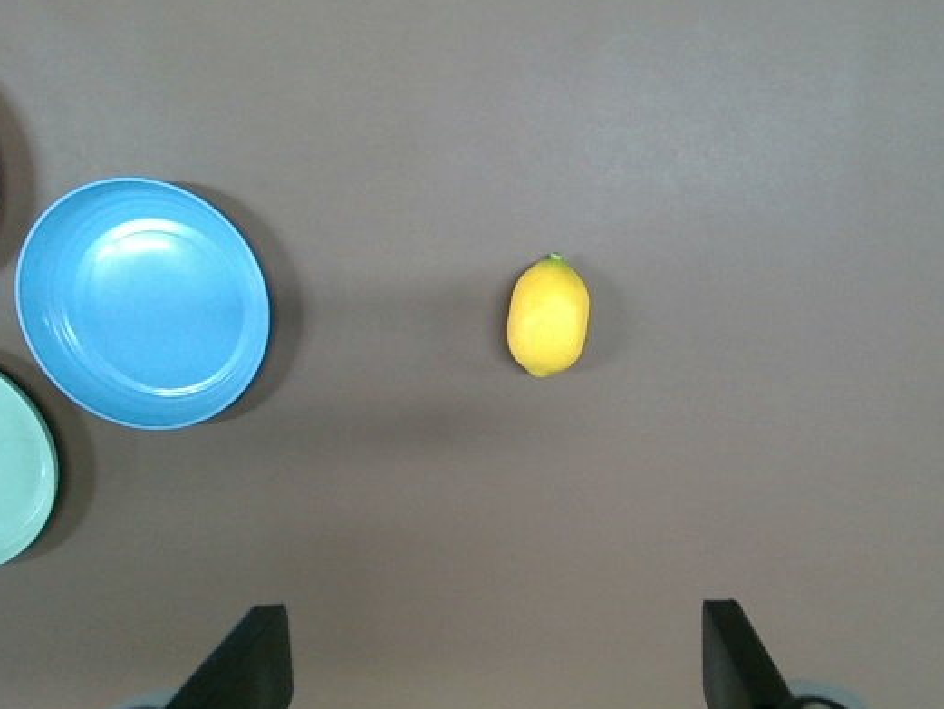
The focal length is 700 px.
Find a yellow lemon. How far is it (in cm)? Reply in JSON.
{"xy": [549, 298], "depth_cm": 50.4}
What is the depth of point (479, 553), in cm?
61.4
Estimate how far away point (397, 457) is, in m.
0.60
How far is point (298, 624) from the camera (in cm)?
63.1
